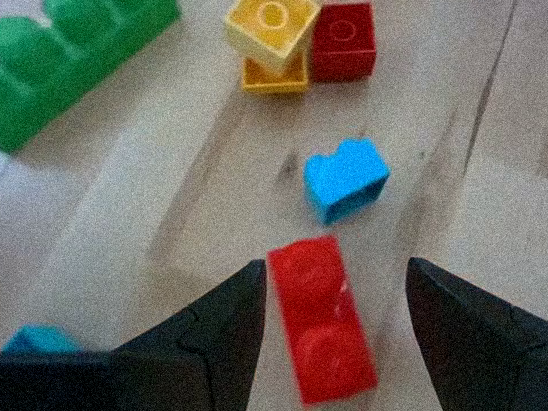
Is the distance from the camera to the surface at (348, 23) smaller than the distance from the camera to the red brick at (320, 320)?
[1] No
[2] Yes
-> 1
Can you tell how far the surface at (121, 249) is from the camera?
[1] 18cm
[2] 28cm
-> 1
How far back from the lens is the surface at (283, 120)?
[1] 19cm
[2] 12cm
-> 1
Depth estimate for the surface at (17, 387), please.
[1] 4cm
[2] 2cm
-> 1
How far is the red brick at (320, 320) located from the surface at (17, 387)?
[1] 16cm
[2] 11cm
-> 2
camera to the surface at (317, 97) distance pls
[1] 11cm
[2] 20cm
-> 2
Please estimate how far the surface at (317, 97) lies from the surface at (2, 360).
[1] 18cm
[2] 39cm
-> 1
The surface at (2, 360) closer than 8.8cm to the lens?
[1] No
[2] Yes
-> 2
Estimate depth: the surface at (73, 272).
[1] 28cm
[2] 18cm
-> 2
